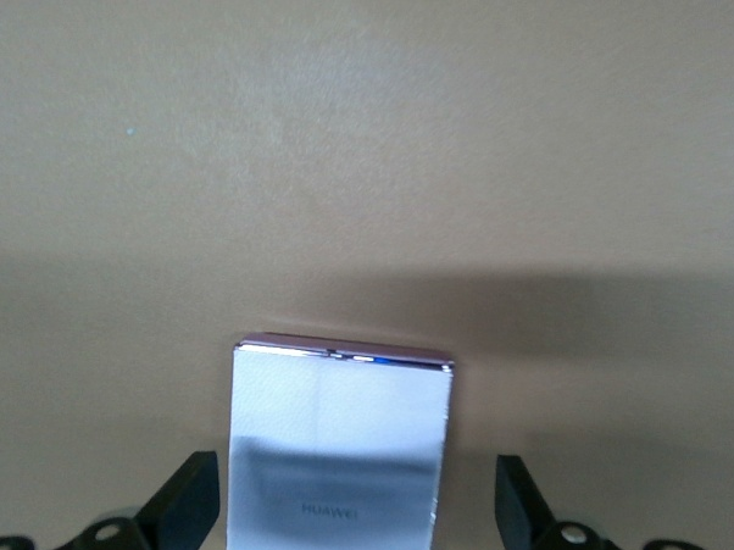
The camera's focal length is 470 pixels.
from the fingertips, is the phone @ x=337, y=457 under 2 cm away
yes
